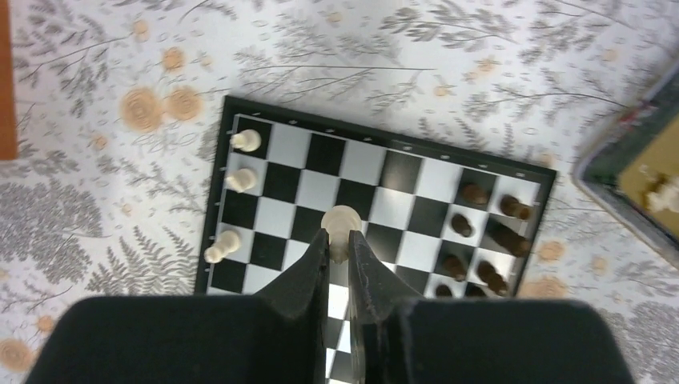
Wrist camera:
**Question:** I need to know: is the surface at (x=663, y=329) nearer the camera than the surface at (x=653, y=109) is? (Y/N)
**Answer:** N

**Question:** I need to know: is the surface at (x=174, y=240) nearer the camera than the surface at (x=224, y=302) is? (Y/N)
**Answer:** N

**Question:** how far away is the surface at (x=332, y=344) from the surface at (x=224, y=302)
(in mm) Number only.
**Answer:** 313

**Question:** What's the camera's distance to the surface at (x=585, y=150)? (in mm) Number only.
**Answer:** 291

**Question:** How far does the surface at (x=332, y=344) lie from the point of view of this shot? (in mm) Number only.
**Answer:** 319

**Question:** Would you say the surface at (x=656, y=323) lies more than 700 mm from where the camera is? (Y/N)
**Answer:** N

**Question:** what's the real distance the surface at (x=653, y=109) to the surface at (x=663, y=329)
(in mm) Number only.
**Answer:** 204

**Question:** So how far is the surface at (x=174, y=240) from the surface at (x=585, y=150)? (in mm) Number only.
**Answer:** 377

